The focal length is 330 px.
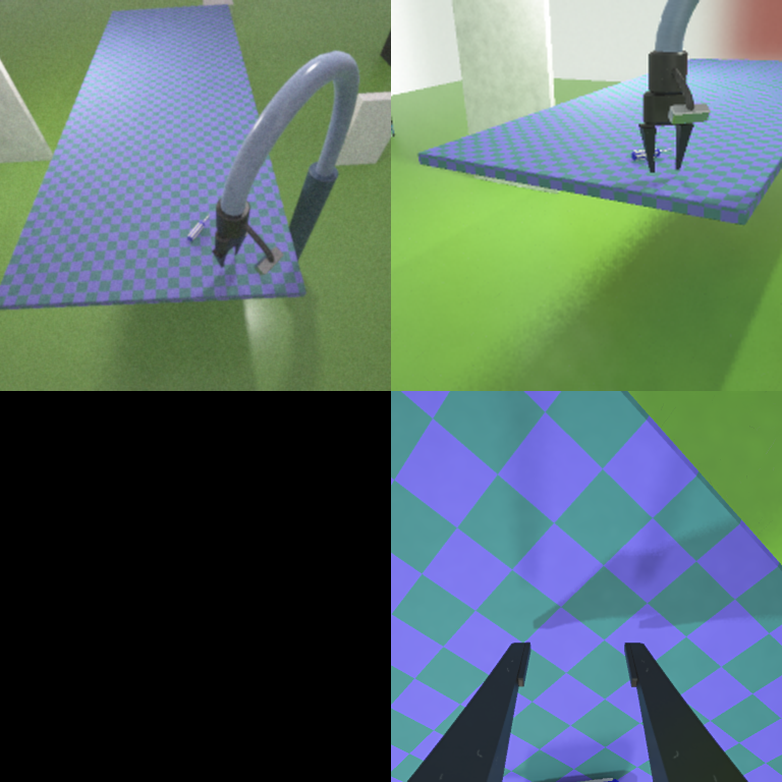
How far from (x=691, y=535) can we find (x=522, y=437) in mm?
80

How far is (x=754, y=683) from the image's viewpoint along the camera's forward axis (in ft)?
0.604

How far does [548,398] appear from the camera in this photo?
0.383 feet

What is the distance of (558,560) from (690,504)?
6.0 cm

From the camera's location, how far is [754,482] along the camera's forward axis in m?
0.759

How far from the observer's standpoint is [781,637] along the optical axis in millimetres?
170

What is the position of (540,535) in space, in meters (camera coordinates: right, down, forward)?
(-0.020, -0.022, 0.140)

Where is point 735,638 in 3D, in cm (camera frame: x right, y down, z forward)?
(7.6, 2.7, 16.9)

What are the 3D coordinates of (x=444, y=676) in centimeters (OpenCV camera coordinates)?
(-7.7, 4.9, 17.5)

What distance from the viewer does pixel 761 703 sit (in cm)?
19.1

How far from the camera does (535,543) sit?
0.142m

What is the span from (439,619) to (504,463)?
0.082m

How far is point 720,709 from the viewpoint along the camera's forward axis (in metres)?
0.193

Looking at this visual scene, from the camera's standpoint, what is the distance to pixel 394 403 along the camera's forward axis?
116 mm

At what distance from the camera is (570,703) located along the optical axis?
0.187m

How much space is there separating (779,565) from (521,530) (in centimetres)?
11.7

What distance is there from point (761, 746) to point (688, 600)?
0.403 feet
